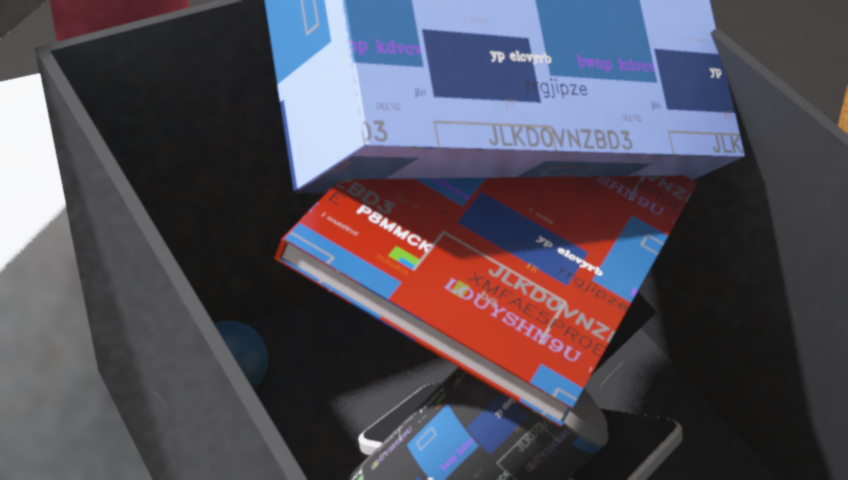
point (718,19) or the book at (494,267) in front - the book at (494,267)
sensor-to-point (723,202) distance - 75 cm
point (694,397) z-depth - 83 cm
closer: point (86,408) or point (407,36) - point (407,36)
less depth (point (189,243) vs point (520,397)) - point (520,397)
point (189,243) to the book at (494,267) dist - 25 cm
